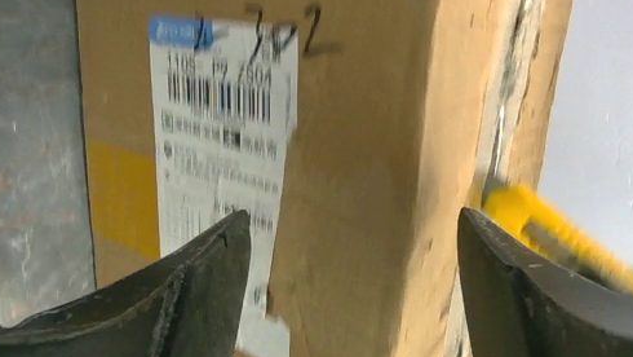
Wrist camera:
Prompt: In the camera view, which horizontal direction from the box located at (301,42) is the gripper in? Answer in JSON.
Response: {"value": "right"}

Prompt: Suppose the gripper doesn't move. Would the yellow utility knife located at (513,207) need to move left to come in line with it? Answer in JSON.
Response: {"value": true}

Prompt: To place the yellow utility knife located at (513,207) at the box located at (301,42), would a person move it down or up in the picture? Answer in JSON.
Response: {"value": "up"}

